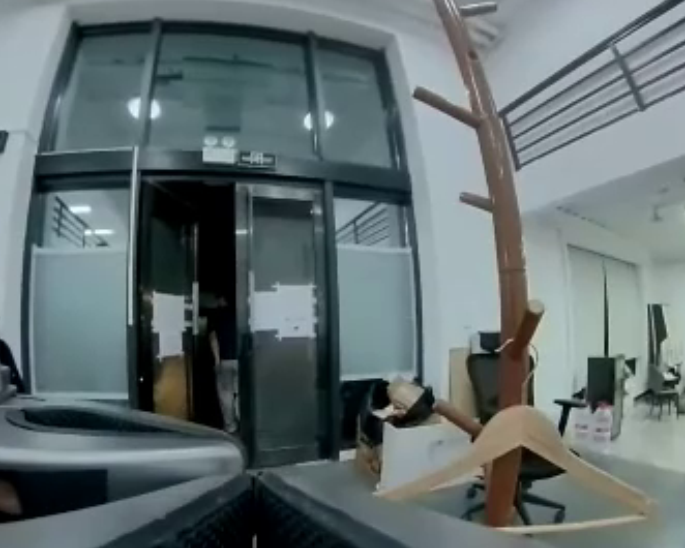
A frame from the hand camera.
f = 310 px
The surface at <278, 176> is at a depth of 2.88m.
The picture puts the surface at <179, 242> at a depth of 2.45m.
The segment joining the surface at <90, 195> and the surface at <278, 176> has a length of 1.77m.
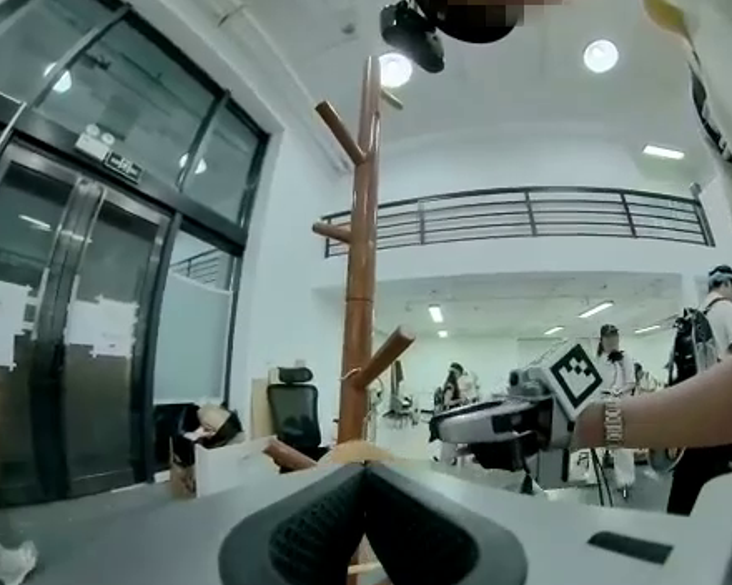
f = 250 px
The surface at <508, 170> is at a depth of 3.55m.
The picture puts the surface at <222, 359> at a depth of 2.65m.
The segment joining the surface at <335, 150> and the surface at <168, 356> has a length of 4.35m.
